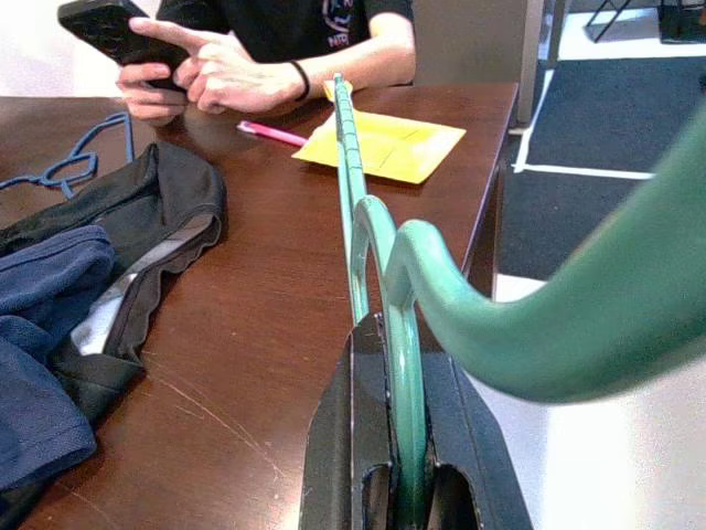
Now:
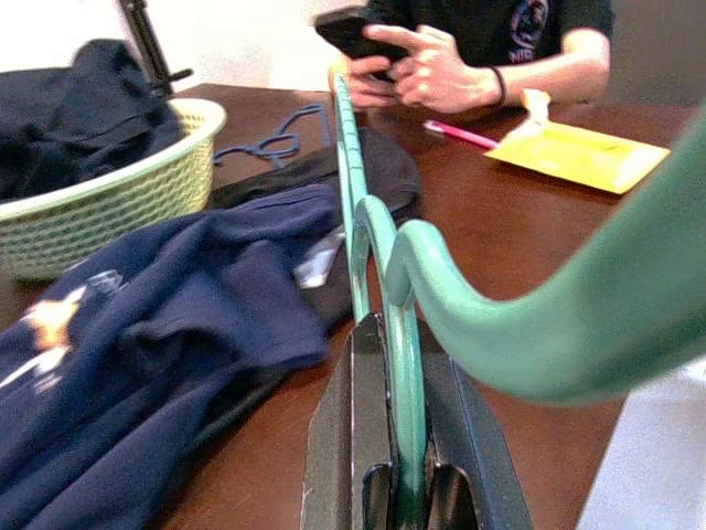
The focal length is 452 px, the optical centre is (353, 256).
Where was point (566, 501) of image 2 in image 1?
out of view
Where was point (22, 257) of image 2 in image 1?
out of view
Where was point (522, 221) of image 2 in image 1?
[314, 238]
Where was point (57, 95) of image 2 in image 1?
out of view
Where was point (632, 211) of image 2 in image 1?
on the gripper
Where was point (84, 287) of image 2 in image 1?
out of view
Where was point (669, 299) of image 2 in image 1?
on the gripper
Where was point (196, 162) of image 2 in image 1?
out of view
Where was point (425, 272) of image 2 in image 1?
on the gripper
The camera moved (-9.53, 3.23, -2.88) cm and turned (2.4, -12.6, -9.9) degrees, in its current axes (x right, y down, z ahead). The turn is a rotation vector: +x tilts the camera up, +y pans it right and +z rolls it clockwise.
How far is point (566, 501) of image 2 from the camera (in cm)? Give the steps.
Match in image 1: out of view, so can't triangulate
Depth ≈ 19.2 cm
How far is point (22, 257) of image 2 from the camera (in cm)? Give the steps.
Match in image 1: out of view, so can't triangulate
Depth ≈ 38.6 cm
